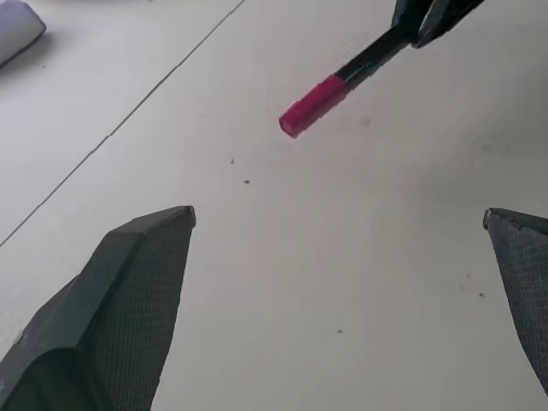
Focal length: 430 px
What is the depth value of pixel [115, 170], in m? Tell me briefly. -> Pixel [115, 170] appears at a camera distance of 0.253 meters.
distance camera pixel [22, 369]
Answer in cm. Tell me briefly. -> From where the picture was taken, pixel [22, 369] is about 5.7 centimeters away.
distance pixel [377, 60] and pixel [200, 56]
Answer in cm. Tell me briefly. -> As the crow flies, pixel [377, 60] to pixel [200, 56] is 17.9 centimeters.
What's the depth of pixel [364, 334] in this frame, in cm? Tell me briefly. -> In camera coordinates, pixel [364, 334] has a depth of 15.7 centimeters.
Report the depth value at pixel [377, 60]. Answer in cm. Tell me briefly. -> Looking through the camera, pixel [377, 60] is about 18.3 centimeters away.
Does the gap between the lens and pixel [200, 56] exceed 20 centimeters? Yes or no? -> yes
